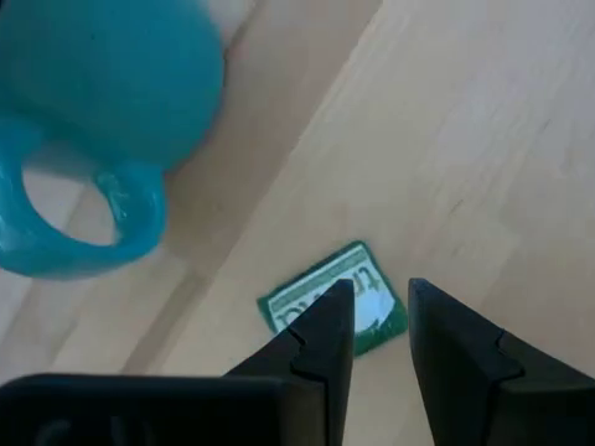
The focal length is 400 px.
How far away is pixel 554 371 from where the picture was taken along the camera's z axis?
2.25 inches

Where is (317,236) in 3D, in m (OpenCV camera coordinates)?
(0.009, 0.005, 0.166)

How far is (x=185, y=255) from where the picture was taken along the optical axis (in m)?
0.182

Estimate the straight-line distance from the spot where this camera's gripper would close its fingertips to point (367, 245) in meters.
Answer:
0.054

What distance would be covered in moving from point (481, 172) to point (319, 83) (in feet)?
0.254

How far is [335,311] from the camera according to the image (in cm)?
8.1

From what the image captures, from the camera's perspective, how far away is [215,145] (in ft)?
0.601

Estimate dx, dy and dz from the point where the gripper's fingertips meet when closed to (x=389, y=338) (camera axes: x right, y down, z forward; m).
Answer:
(0.017, 0.025, 0.046)

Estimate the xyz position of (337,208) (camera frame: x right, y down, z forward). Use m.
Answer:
(0.017, -0.006, 0.165)

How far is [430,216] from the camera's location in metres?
0.154

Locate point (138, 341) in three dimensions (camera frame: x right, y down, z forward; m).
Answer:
(-0.070, 0.053, 0.184)

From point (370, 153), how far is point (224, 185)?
0.213ft

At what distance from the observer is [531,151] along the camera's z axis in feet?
0.480

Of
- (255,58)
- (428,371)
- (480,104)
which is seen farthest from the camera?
(255,58)

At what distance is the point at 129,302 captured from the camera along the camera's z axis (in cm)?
18.7

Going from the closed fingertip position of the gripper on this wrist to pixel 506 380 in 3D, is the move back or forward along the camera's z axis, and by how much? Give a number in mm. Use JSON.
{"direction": "back", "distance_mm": 54}

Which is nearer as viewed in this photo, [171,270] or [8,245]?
[8,245]

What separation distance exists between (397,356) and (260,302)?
0.060 metres

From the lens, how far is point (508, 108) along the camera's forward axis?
15.0 centimetres

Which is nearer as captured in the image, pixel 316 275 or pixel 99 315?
pixel 316 275

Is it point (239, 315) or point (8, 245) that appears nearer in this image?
point (8, 245)

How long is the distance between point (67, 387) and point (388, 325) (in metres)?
0.133

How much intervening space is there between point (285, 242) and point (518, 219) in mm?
92

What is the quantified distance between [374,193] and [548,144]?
69 millimetres

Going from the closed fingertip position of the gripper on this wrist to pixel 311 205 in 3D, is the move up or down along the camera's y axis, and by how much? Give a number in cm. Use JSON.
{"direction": "up", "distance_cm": 2.8}

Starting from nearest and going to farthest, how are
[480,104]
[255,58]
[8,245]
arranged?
[8,245] → [480,104] → [255,58]

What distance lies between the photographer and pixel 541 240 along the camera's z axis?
14.2 cm
